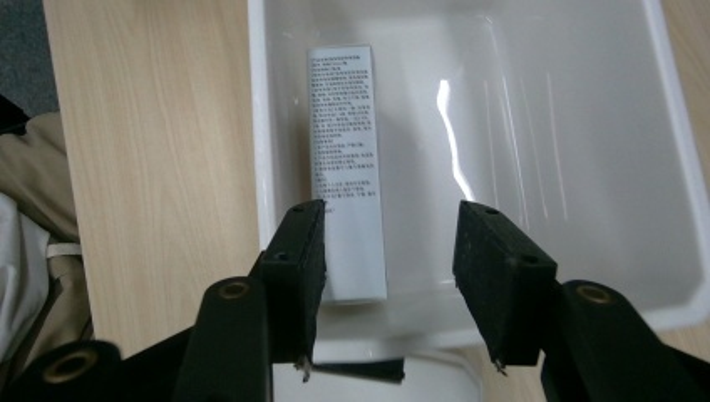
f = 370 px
In this image, the depth of pixel (360, 379) is roughly 9.1 inches.
The range from the camera to pixel (461, 149) is 11.1 inches.
Seen from the camera, pixel (665, 312) lies at a depth of 5.4 inches.
From the camera's viewpoint, the closer of pixel (452, 298) and pixel (24, 359) is pixel (452, 298).
